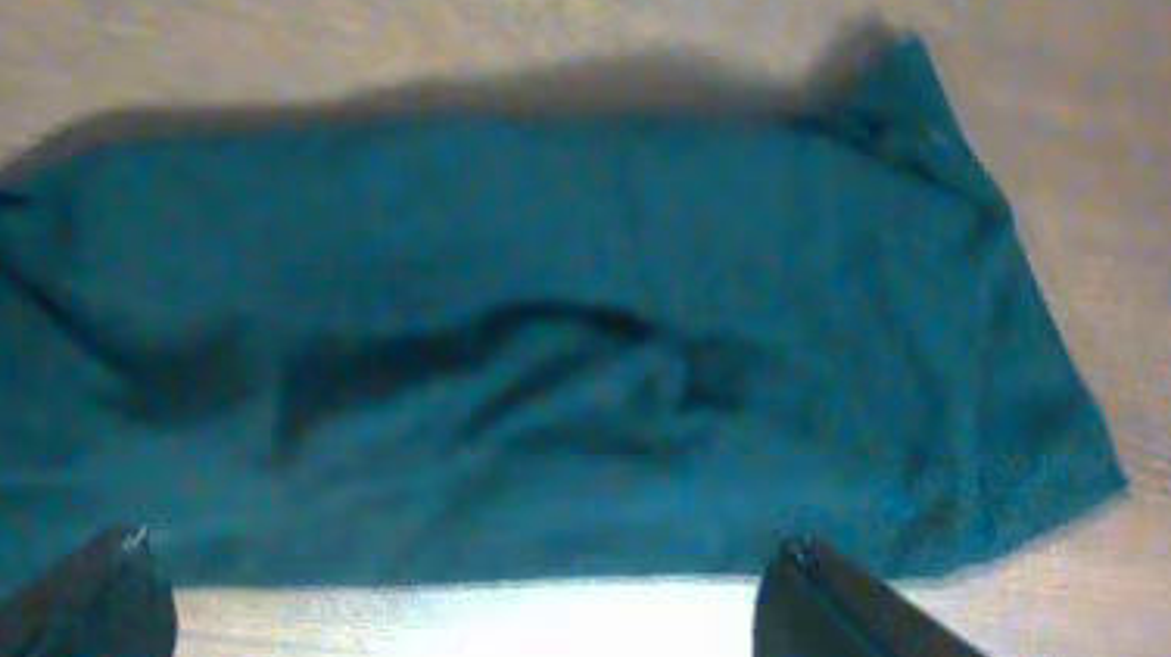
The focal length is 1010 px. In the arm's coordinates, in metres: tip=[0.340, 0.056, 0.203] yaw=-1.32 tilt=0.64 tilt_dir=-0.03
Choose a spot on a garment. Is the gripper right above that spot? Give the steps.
Garment: pixel (459, 347)
Spot straight below the gripper: (325, 462)
Error right in the image ~ 0.039 m
Error up in the image ~ 0.032 m
Image right, in the arm's axes = (cos(yaw), sin(yaw)) = (cos(-1.32), sin(-1.32)) = (0.248, -0.969)
Image up, in the arm's axes = (-sin(yaw), cos(yaw)) = (0.969, 0.248)
Move = error right * image right + error up * image up = 0.039 * (0.248, -0.969) + 0.032 * (0.969, 0.248) = (0.041, -0.030) m
Goal = tip + move = (0.340, 0.056) + (0.041, -0.030) = (0.381, 0.026) m
Length of the move = sqrt(0.041**2 + (-0.030)**2) = 0.051 m
Lined up (within 0.02 m)? 0.051 >= 0.02, so no
